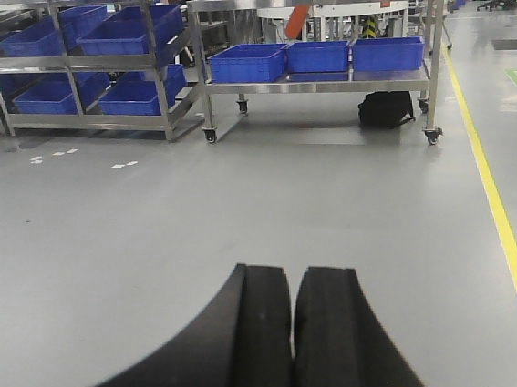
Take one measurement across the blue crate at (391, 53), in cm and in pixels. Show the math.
Physical size ≈ 41.5 cm
Endpoints: (353, 55), (422, 52)
Size in the image = √((422 - 353)² + (55 - 52)²) = 69 px
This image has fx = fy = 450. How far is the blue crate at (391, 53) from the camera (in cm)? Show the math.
Distance from the camera = focal length × physical size / size in the image = 450 × 41.5 / 69 = 270.7 cm
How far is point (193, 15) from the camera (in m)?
2.619
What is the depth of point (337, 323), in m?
0.091
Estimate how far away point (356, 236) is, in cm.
181.7
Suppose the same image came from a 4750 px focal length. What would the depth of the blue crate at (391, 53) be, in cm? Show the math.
Distance from the camera = focal length × physical size / size in the image = 4750 × 41.5 / 69 = 2856.9 cm
